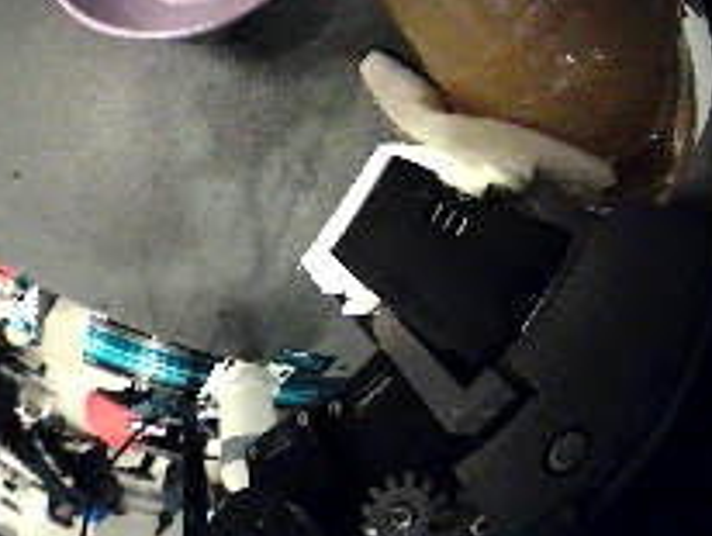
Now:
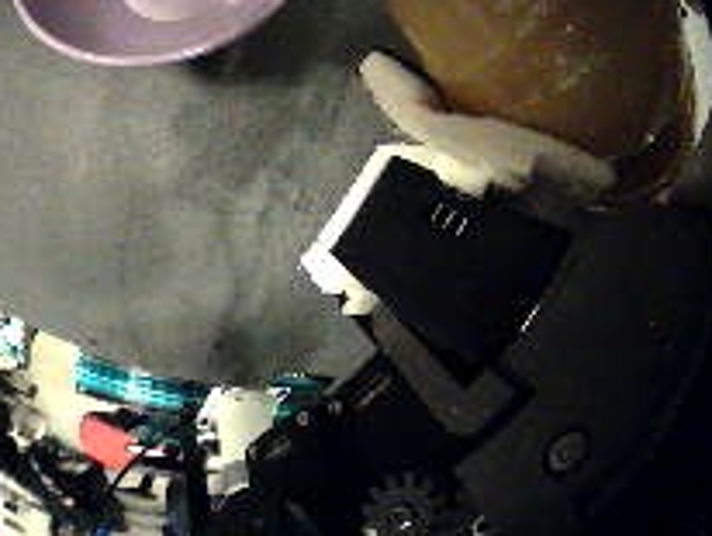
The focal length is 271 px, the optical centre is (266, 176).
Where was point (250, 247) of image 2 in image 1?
[263, 222]
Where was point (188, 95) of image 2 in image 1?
[205, 73]
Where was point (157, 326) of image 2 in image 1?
[169, 296]
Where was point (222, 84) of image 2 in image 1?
[237, 64]
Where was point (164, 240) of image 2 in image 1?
[180, 211]
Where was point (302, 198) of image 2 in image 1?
[313, 176]
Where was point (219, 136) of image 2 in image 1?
[234, 113]
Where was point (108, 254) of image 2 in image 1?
[127, 223]
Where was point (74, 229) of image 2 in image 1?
[95, 199]
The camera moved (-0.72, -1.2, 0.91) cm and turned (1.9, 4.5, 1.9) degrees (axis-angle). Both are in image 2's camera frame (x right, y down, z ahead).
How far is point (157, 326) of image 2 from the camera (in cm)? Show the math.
Match in image 1: (169, 296)
Lens distortion: too large to triangulate
Estimated depth: about 22.4 cm
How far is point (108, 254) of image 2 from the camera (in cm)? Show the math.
Match in image 1: (127, 223)
Lens distortion: too large to triangulate
Estimated depth: about 20.5 cm
